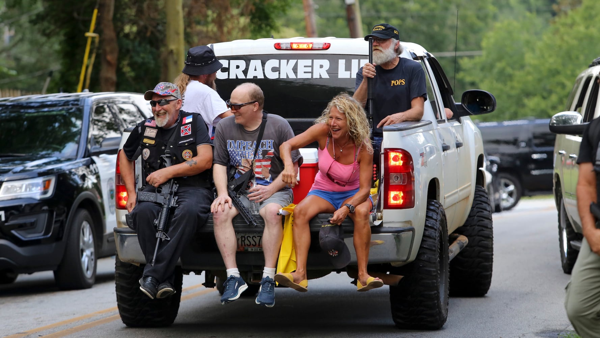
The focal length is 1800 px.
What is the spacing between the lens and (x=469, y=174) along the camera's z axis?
16.4 m

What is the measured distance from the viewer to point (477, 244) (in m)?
16.6

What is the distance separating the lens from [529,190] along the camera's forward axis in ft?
156

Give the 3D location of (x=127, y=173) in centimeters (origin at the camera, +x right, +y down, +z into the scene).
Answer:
(-123, 3, 1286)

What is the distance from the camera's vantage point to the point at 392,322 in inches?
549

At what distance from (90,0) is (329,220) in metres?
31.4

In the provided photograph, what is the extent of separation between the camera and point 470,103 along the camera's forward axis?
16250 mm

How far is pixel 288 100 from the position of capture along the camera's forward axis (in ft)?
47.9

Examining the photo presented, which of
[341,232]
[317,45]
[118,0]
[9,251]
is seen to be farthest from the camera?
[118,0]

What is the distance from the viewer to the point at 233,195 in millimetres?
12172

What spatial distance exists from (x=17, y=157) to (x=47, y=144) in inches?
23.3

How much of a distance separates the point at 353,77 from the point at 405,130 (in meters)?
2.64

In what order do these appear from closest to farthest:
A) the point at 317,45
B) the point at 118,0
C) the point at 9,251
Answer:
the point at 317,45, the point at 9,251, the point at 118,0

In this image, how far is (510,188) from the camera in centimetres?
4725

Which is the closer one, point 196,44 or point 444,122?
point 444,122

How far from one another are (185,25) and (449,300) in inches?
1101

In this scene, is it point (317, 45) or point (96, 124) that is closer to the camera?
point (317, 45)

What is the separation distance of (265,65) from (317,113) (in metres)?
0.59

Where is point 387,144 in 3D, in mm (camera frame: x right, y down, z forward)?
(571, -157, 11680)

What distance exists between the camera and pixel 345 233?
11641 millimetres

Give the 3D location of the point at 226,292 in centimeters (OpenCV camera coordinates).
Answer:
(-48, 81, 1184)

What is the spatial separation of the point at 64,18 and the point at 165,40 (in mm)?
2517

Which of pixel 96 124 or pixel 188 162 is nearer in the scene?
pixel 188 162
